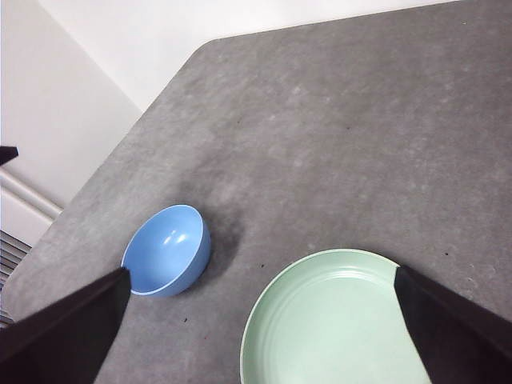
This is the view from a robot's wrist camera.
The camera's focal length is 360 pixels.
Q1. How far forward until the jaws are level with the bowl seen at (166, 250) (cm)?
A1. 36.8 cm

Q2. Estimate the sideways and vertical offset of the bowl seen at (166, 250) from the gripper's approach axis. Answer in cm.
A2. left 14.3 cm; down 20.7 cm

